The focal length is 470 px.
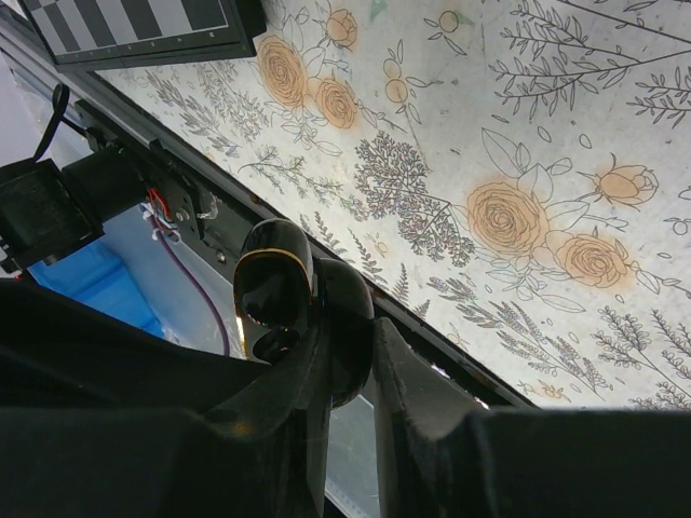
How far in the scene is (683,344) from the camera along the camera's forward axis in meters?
0.19

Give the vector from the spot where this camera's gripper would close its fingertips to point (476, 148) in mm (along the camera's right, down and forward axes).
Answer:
(55, -69, 56)

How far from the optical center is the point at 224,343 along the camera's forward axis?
651mm

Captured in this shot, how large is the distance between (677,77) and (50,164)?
0.46 m

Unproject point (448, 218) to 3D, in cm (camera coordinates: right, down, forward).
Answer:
(5.3, -2.1, 24.0)

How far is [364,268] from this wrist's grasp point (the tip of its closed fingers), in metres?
0.17

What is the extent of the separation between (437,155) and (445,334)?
0.12 meters

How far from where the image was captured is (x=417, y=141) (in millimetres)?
225

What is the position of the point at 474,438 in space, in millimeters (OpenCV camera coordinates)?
(9, 13, 33)

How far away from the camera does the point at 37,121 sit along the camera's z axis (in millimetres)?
672

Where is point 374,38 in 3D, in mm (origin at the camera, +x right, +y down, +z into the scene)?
(13, -98, 208)

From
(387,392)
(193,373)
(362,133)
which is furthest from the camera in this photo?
(362,133)

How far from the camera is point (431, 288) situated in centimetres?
28.1

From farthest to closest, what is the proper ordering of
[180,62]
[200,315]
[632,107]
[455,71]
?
[200,315], [180,62], [455,71], [632,107]

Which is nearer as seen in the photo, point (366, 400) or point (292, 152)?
point (292, 152)

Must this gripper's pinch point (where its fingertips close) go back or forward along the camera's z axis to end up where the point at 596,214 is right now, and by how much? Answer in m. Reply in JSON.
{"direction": "forward", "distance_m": 0.034}

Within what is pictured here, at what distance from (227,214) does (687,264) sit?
0.34 meters

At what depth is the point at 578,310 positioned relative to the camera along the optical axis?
0.706 feet

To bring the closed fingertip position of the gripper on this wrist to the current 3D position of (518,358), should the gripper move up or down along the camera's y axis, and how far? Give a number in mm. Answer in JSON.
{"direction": "down", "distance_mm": 37}

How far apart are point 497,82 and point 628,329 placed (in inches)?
4.80

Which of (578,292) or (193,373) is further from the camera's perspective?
(578,292)

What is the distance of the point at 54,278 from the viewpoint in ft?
2.59

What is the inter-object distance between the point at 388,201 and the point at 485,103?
8.7cm

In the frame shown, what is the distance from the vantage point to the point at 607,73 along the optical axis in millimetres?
153

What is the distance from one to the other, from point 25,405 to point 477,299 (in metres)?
0.21

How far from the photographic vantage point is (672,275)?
176 mm

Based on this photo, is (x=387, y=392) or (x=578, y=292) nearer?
(x=387, y=392)
